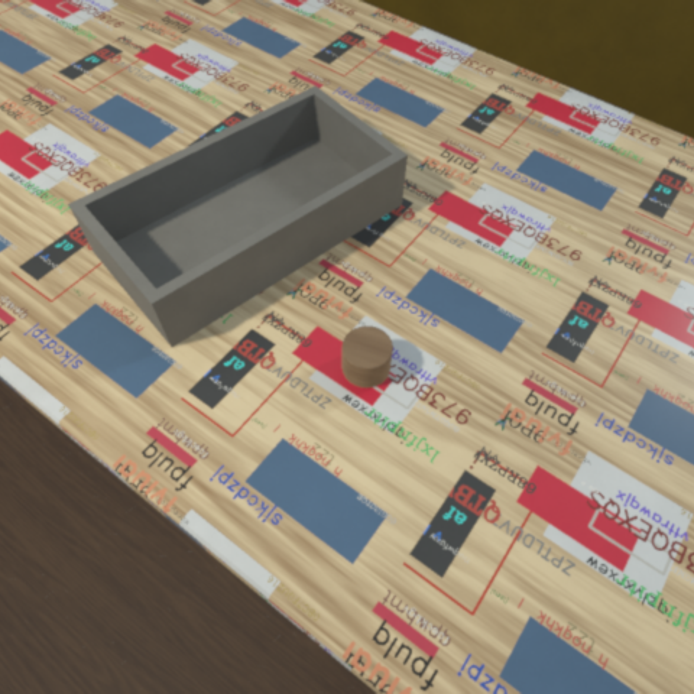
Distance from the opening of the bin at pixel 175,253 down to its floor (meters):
0.040 m
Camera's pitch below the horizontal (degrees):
58°
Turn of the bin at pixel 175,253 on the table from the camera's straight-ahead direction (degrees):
49°
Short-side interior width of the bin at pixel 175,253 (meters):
0.089 m
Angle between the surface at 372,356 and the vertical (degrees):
90°
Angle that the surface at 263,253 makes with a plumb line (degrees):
0°
